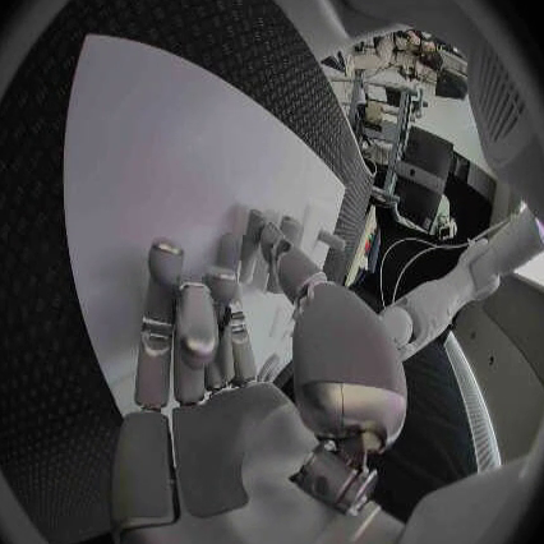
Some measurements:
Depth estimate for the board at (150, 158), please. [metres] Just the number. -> 0.069
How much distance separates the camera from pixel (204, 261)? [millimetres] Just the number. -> 122
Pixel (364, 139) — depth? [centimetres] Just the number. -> 102.0
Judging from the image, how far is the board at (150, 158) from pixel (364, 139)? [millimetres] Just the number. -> 1410
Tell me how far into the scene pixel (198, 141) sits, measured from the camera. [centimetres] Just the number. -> 8.7
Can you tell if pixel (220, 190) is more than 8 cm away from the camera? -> yes
